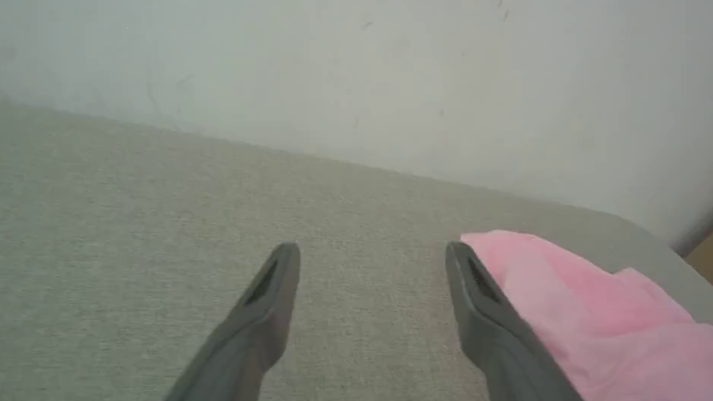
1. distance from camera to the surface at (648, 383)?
19.2 cm.
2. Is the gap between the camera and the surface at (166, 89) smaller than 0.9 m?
Yes.
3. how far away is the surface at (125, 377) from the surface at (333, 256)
13.5 cm.
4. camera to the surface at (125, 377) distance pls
16.7 cm.
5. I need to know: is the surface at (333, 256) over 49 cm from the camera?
No.
